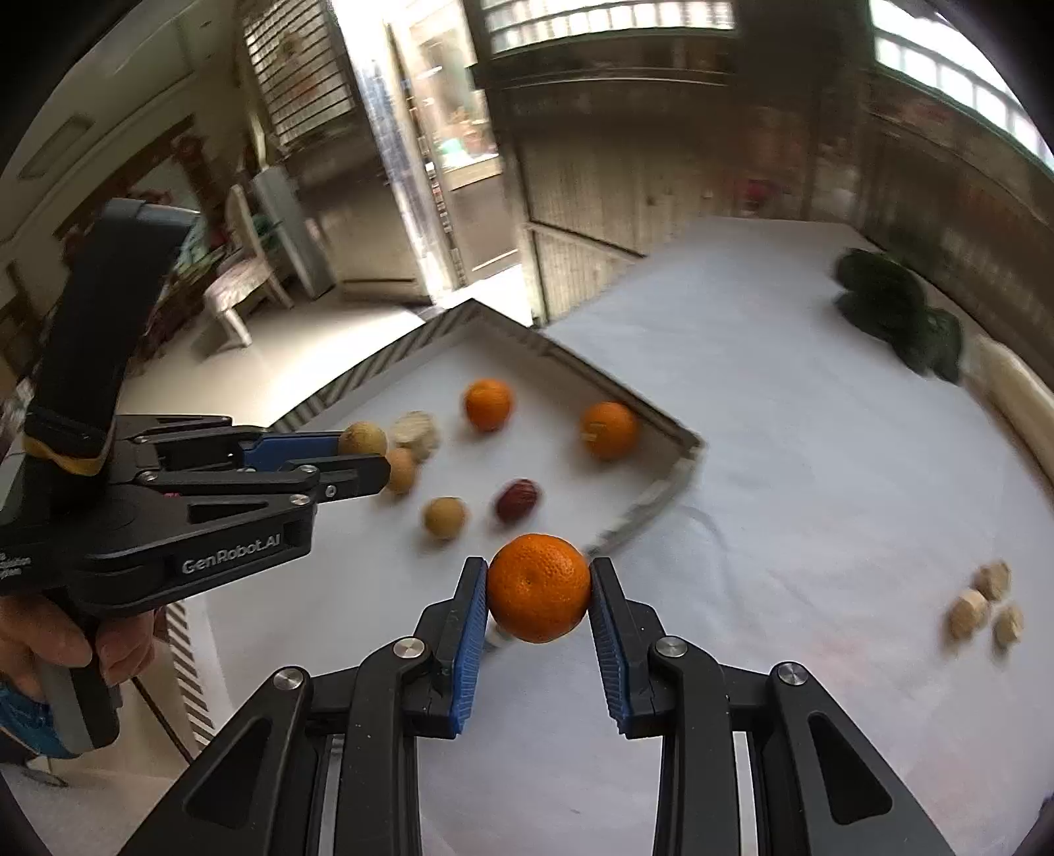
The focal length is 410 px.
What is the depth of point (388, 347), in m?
0.292
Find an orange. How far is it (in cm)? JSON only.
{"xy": [539, 583], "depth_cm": 10.5}
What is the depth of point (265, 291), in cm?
230.5
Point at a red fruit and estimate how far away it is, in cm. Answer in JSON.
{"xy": [521, 494], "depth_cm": 21.1}
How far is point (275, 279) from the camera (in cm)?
220.2
